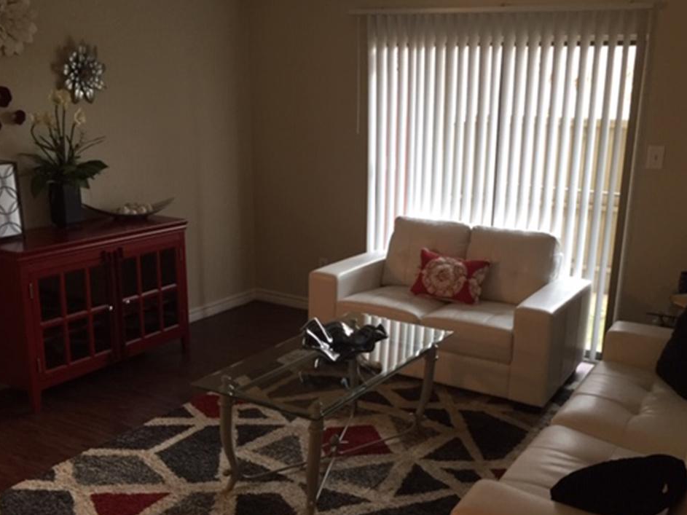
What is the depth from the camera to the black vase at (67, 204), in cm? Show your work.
Opposite edges: (65, 181), (65, 227)
Real size across the line of sight ≈ 24.8 cm
Size in the image = 227 - 181 = 46 px
Focal length ≈ 700 px
Depth = focal length * real size / size in the image = 700 * 24.8 / 46 = 377.4 cm
